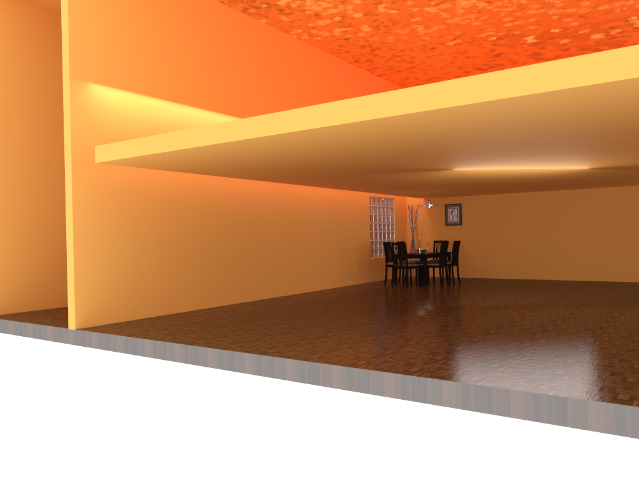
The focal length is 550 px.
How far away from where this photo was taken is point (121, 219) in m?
6.31

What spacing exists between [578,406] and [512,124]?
202 centimetres

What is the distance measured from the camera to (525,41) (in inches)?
373

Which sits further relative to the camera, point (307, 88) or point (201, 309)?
point (307, 88)

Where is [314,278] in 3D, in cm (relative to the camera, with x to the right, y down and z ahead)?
(-9, 66, 941)

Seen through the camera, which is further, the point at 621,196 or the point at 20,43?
the point at 621,196

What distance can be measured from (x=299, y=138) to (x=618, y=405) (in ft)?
9.39

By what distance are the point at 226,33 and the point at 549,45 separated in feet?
18.6

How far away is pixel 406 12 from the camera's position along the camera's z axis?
812 cm

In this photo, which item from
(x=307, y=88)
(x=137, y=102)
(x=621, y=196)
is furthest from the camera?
(x=621, y=196)

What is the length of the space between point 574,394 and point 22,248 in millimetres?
6915

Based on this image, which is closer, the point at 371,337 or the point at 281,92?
the point at 371,337

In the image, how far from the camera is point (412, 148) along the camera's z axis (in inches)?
199

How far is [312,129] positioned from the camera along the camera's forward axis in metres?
4.07

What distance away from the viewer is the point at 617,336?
4.82m

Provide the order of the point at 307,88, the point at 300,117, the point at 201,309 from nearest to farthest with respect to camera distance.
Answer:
the point at 300,117, the point at 201,309, the point at 307,88

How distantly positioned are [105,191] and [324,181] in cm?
301

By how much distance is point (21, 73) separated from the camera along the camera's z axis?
7401 millimetres

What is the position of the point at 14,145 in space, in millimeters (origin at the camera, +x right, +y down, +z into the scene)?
(-4033, -1240, 7307)

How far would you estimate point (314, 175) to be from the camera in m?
7.13

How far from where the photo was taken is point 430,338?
4.92m

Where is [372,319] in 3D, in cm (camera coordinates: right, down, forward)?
(59, 88, 608)

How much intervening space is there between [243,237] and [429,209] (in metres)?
5.43
